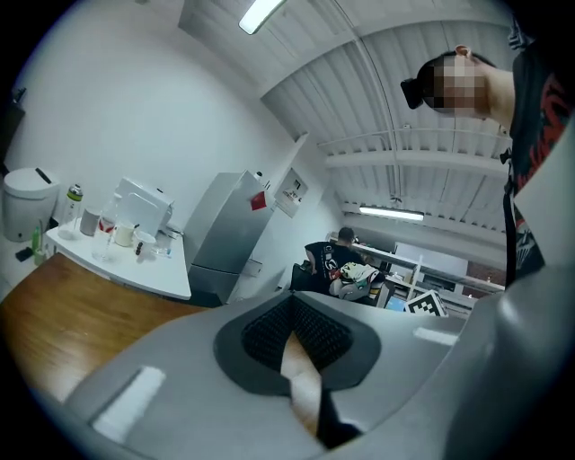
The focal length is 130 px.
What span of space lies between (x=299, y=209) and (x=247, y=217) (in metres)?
1.09

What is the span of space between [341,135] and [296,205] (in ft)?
4.17

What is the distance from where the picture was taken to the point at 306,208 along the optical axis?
2176 mm

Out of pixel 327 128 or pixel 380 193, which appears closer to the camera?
pixel 327 128

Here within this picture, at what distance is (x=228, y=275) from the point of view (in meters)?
1.13

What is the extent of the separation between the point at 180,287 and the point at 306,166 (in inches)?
82.82

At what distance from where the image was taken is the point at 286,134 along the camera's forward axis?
71.98 inches

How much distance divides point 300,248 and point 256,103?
2.26m

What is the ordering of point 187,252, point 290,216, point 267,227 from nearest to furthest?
point 187,252
point 267,227
point 290,216

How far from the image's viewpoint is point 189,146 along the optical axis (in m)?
1.08

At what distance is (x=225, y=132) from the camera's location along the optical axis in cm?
127.8

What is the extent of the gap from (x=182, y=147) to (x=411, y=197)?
135.73 inches

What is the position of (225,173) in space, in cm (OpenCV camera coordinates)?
(-61.5, -53.4, 120.7)

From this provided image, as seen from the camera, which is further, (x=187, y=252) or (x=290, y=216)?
(x=290, y=216)

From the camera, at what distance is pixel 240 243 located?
3.777 ft

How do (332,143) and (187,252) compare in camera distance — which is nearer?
(187,252)

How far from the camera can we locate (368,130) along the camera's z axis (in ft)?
4.61

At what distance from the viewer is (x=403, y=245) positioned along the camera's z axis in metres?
2.87

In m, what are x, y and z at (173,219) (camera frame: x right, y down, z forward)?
(-1.143, -0.087, 1.125)

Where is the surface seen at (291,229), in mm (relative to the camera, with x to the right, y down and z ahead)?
(52, 18, 2042)

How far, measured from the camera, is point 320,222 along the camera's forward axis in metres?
2.66

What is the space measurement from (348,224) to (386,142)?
2189 mm

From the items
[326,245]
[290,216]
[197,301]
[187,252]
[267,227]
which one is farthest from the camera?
[290,216]
